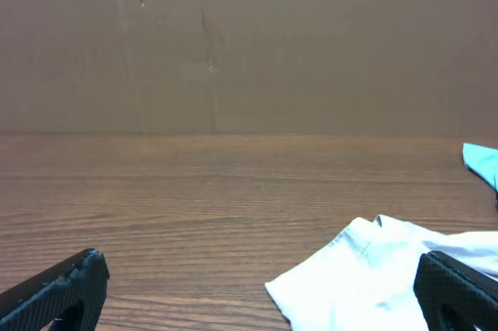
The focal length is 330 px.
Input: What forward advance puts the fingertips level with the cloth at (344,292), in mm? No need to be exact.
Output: About 148 millimeters.
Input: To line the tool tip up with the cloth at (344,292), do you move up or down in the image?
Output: Down.
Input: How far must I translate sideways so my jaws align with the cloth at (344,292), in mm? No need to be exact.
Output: Right by 75 millimeters.
